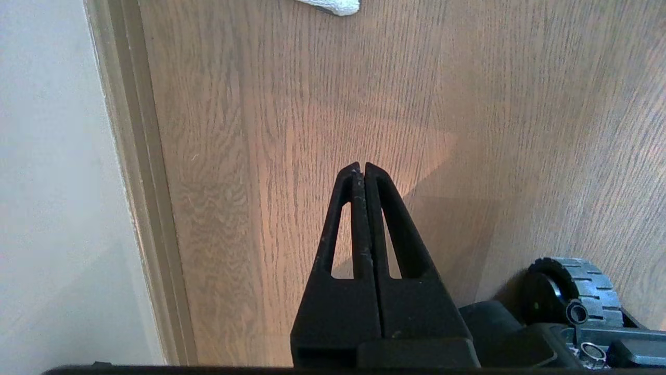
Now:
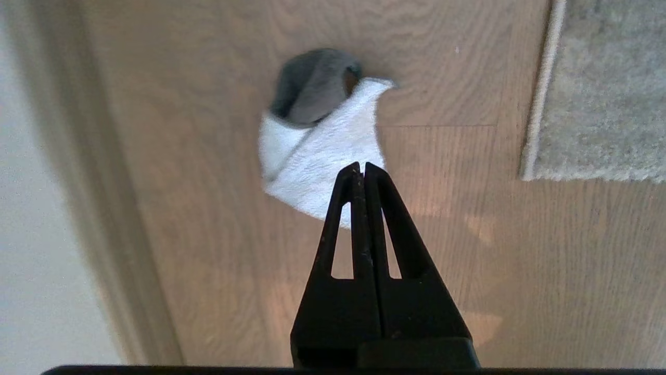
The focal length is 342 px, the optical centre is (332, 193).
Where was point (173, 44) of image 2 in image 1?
out of view
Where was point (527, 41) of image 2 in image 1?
out of view
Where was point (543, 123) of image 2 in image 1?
out of view
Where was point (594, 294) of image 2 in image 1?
[533, 111]
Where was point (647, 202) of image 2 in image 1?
[575, 14]
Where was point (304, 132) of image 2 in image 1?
out of view
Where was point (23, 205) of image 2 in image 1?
out of view
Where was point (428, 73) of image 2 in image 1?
out of view
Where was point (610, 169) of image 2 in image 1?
out of view
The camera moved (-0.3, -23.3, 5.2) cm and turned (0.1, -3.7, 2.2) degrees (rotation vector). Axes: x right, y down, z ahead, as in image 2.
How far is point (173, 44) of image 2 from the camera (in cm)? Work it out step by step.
In image 1: out of view, so can't triangulate
Depth ≈ 29.8 cm
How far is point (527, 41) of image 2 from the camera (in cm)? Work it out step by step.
In image 1: out of view, so can't triangulate
Depth ≈ 27.8 cm
